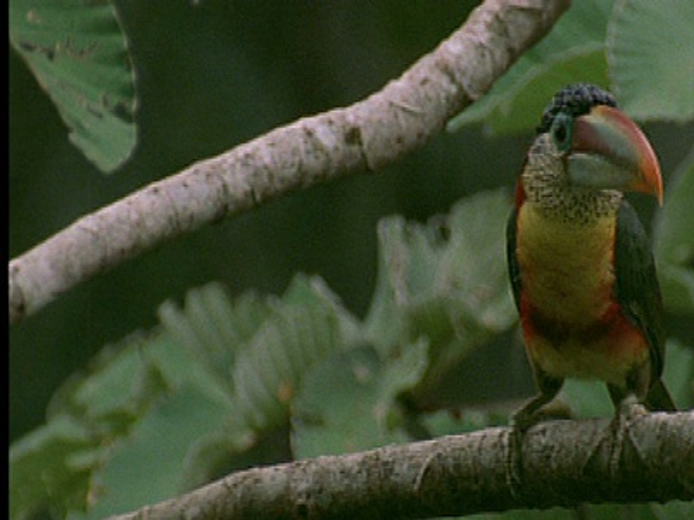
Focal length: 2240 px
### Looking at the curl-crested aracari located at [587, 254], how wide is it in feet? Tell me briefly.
Probably around 0.3 ft.

